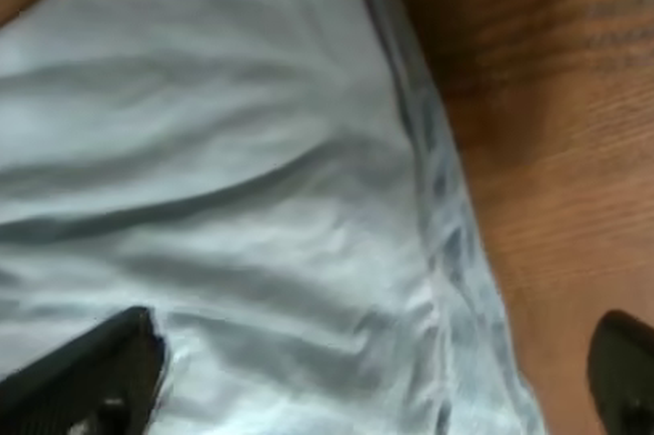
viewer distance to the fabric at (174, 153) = 17.3 cm.
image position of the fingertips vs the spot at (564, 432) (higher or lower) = Higher.
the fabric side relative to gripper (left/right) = Left.
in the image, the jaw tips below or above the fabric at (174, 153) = Below.
